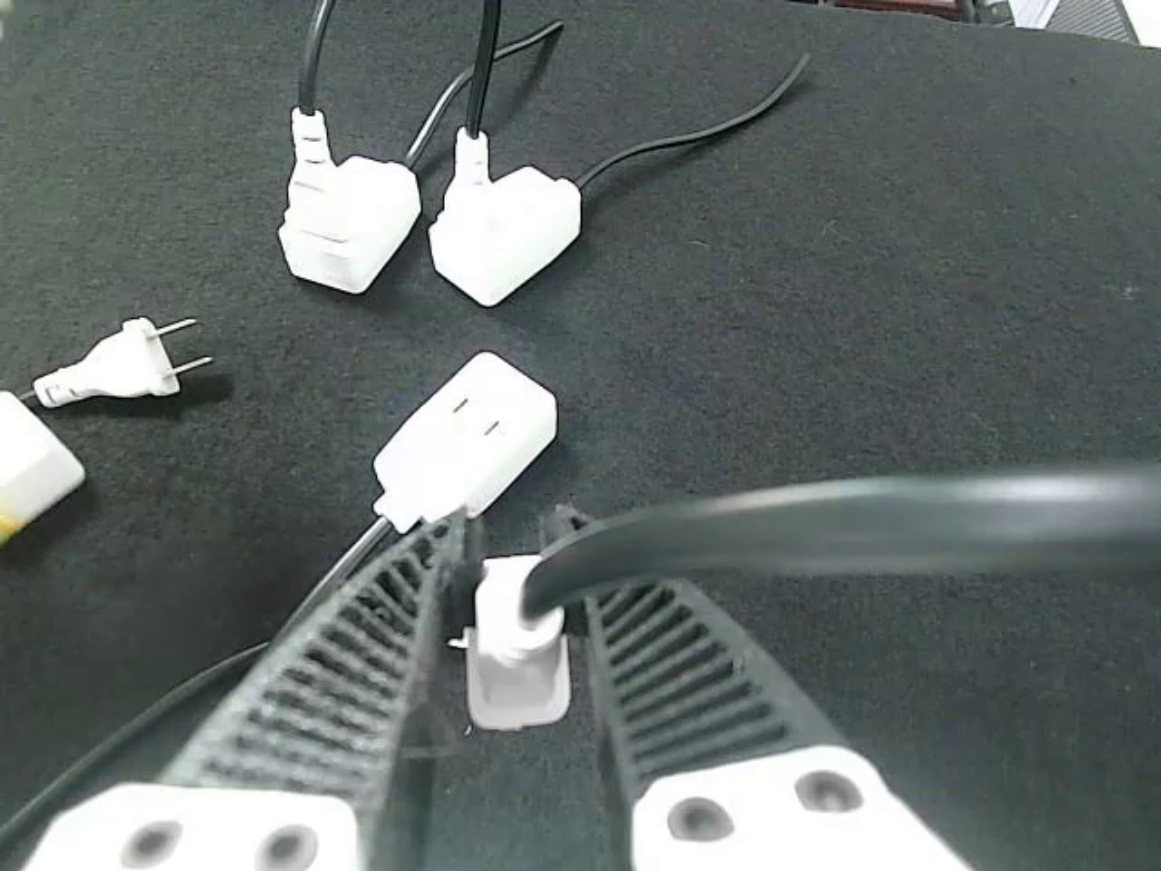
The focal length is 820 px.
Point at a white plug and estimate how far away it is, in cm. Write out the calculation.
Location: (352, 213)
Opposite edges: (289, 197), (419, 211)
Apparent span = sqrt((419 - 289)^2 + (211 - 197)^2) = 131 px
True span: about 4.6 cm
Depth = focal length * true span / apparent span = 820 * 4.6 / 131 = 28.8 cm
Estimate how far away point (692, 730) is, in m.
0.085
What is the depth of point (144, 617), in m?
0.216
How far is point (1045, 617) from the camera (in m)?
0.214
